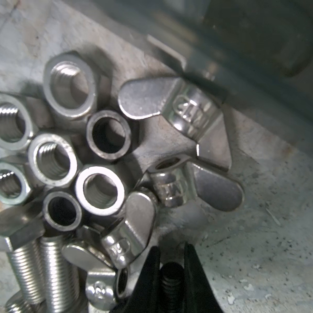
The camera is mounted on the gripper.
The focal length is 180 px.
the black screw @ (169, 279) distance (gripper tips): 2 centimeters
